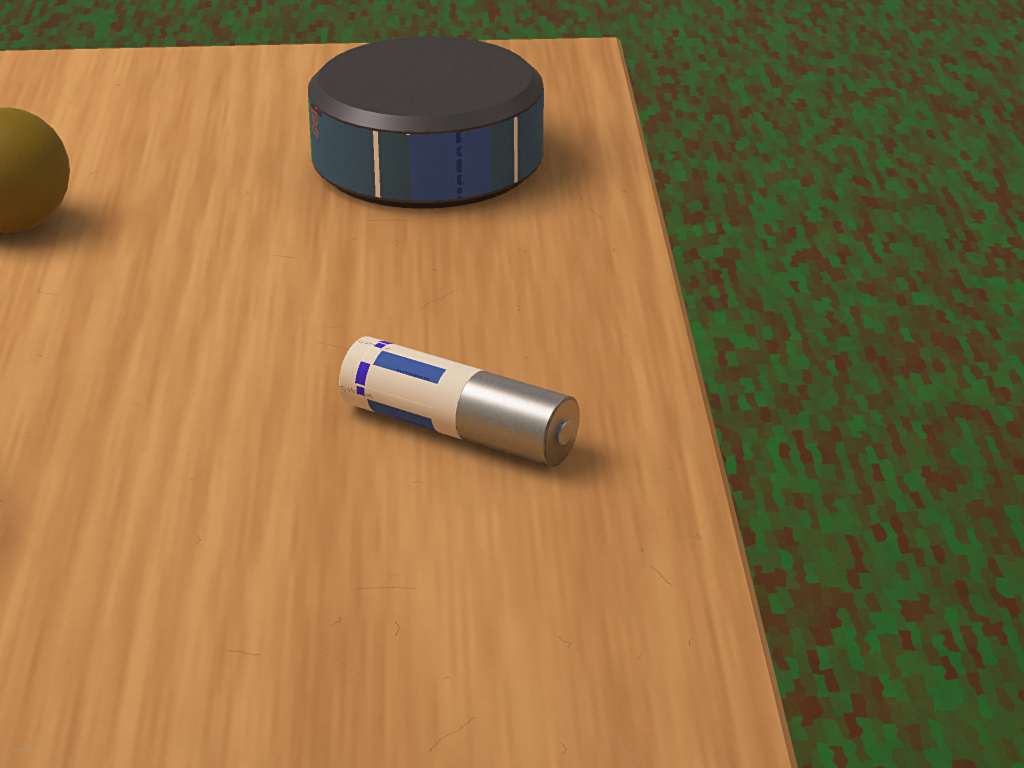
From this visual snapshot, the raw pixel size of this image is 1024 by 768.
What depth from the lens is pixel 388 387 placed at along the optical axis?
636mm

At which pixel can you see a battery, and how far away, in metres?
(460, 401), 0.625 metres

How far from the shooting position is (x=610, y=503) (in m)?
0.608

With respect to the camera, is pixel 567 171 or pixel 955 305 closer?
pixel 567 171

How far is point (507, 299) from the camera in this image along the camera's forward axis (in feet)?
2.343

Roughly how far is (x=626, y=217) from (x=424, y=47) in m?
0.109

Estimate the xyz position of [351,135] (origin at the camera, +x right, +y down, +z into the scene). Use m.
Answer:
(-0.056, -0.087, 0.765)

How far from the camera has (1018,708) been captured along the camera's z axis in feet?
6.668

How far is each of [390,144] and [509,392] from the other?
16.8 cm

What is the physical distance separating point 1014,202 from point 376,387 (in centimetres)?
246.7

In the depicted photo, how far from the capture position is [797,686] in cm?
206.3

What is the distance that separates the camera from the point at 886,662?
6.871 ft

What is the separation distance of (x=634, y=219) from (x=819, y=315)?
196.7cm

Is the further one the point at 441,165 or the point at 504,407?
the point at 441,165

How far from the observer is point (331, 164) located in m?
0.779

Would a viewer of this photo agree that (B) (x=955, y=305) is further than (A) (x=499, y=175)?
Yes

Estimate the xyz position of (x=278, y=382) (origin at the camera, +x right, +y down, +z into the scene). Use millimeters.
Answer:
(-71, 0, 668)

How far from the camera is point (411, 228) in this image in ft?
2.495
